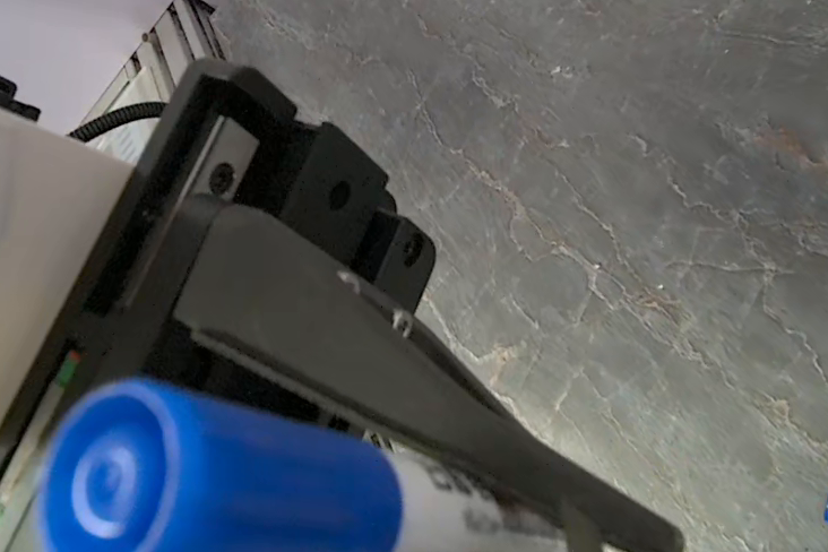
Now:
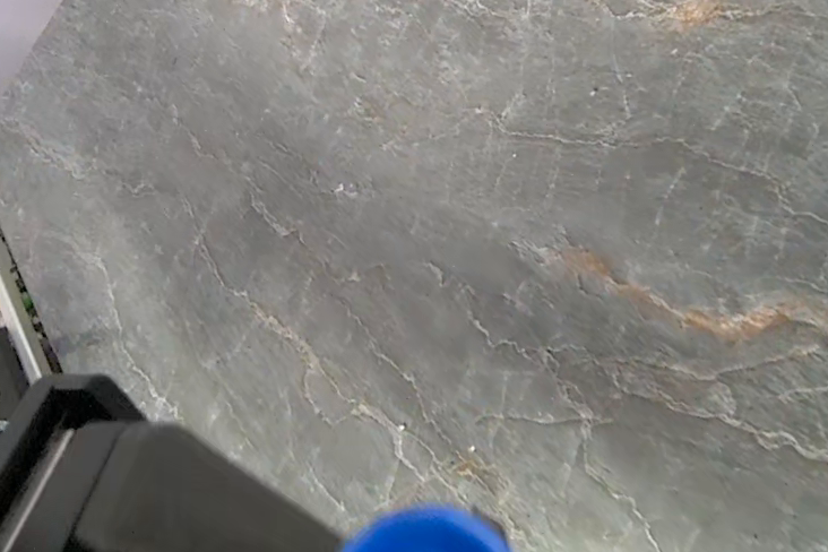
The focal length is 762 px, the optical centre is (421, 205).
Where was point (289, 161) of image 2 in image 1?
[510, 44]
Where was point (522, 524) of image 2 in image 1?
[699, 347]
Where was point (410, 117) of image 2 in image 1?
[630, 13]
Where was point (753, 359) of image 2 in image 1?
out of view
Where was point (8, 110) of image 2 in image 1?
out of view
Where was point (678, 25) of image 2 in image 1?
out of view
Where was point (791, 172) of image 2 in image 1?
out of view
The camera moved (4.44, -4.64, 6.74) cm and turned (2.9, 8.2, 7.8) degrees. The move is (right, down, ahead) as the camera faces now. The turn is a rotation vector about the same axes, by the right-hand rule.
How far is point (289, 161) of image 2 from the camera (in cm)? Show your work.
Match in image 1: (510, 44)
Lens distortion: small, but non-square pixels can throw off triangulation
Depth ≈ 39.0 cm
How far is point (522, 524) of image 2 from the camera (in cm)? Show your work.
Match in image 1: (699, 347)
Lens distortion: small, but non-square pixels can throw off triangulation
Depth ≈ 27.7 cm
